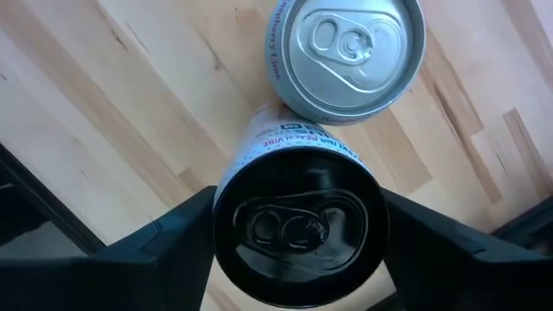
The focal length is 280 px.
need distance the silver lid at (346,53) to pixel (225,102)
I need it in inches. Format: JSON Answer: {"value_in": 5.5}
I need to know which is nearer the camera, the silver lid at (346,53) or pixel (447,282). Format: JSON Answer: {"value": "pixel (447,282)"}
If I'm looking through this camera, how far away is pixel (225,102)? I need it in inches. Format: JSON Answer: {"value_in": 8.9}
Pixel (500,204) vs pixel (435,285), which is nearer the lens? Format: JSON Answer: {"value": "pixel (435,285)"}
